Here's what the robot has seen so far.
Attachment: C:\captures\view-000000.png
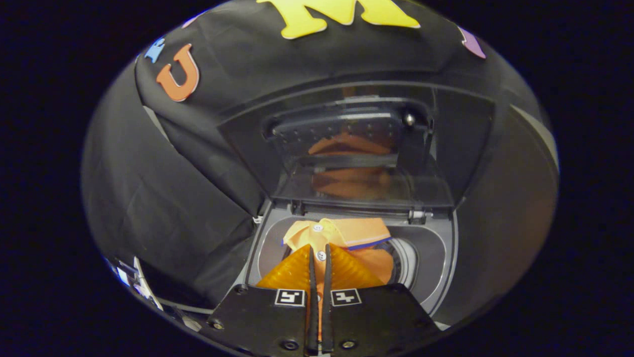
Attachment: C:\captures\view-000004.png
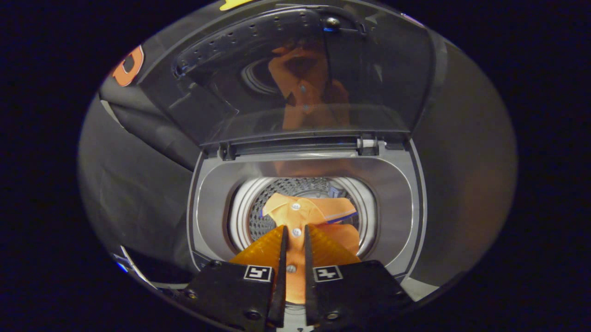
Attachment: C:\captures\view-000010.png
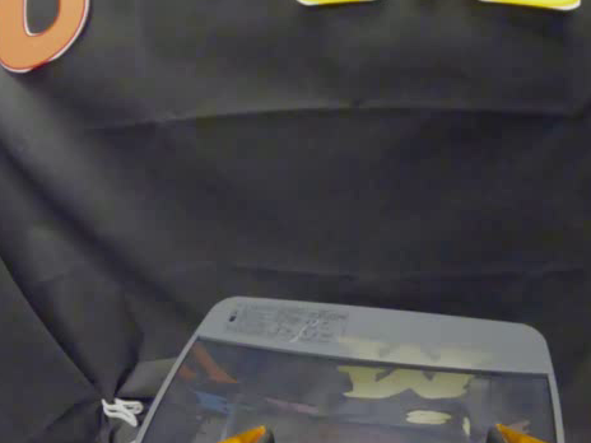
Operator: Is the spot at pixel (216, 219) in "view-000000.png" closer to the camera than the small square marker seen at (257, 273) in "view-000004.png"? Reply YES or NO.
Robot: NO
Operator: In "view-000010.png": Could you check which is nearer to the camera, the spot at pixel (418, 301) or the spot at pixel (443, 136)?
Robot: The spot at pixel (443, 136)
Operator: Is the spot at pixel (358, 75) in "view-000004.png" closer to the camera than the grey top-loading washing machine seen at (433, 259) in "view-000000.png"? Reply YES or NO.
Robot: YES
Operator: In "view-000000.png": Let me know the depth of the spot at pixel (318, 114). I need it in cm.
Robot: Approx. 15.5 centimeters
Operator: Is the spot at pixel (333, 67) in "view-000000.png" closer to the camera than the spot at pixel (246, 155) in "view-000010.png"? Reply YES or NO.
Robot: YES
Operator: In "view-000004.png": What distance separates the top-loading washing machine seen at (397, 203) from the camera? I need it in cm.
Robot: Approx. 16.3 centimeters
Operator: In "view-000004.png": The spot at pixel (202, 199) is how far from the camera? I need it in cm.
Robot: Approx. 20.9 centimeters
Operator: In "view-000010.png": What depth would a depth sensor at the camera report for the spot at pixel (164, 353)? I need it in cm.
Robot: Approx. 99.5 centimeters
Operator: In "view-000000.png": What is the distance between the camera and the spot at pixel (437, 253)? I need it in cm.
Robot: Approx. 17.5 centimeters
